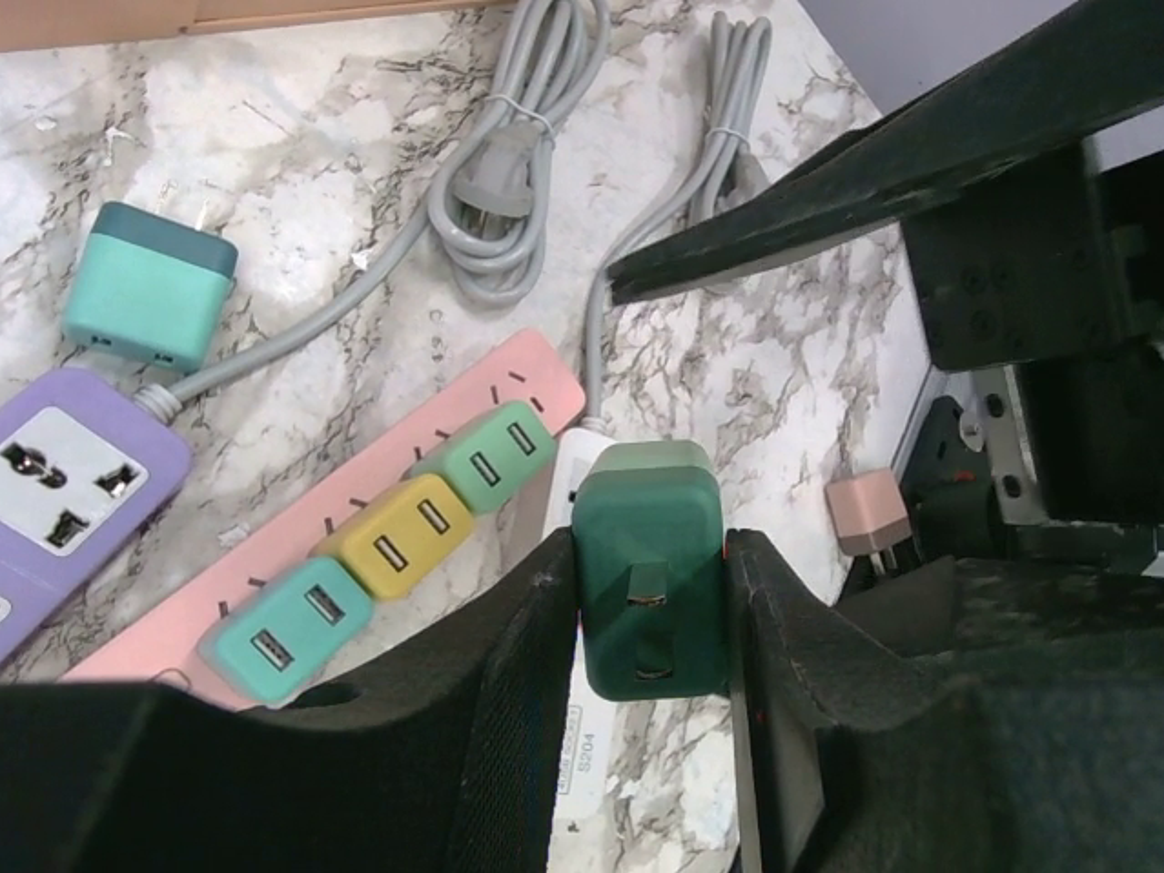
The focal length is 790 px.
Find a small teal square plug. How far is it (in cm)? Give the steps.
Location: (155, 268)
Edge pixels: (128, 357), (173, 223)
Size in pixels = √((173 - 128)² + (357 - 223)²) = 141 px
Real size ≈ 4.8 cm
Depth = focal length × real size / size in pixels = 790 × 4.8 / 141 = 26.9 cm
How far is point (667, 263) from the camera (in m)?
0.141
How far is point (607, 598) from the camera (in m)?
0.139
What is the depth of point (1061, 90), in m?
0.121
